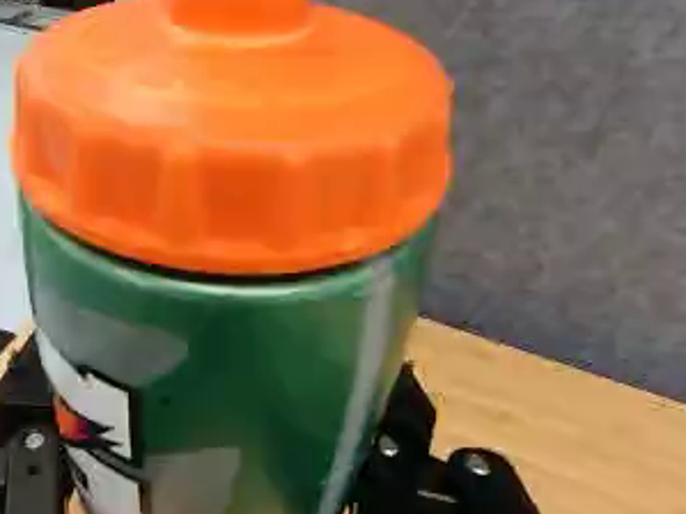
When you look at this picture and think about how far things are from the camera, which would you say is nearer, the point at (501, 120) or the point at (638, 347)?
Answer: The point at (501, 120)
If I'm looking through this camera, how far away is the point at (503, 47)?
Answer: Roughly 27.5 cm
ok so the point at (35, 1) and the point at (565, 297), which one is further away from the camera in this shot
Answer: The point at (35, 1)
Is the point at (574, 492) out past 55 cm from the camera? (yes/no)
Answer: No
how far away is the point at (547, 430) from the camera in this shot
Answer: Roughly 30.9 cm
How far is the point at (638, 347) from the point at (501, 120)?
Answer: Roughly 15.7 cm
